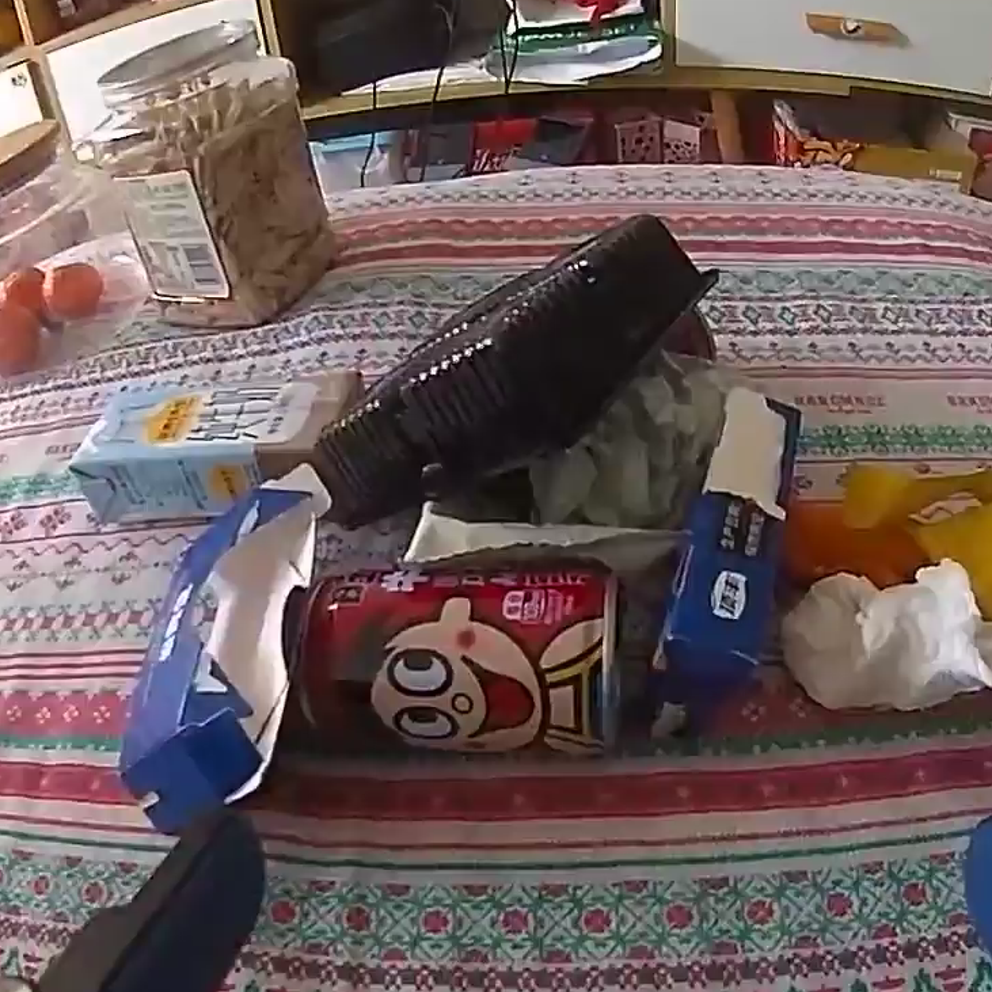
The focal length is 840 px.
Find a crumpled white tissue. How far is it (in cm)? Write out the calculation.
Location: (897, 638)
Opposite edges: (899, 583), (914, 710)
Size in pixels = √((914 - 899)² + (710 - 583)²) = 128 px
Physical size ≈ 3.5 cm
Depth = focal length × physical size / size in pixels = 840 × 3.5 / 128 = 23.0 cm
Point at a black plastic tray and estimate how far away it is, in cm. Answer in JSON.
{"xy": [519, 367], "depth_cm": 20.0}
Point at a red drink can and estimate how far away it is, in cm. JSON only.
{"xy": [463, 656], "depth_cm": 20.8}
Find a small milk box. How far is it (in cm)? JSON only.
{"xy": [185, 444], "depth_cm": 27.1}
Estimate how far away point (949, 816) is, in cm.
22.1
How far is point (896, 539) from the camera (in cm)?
25.6
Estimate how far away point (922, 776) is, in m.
0.230
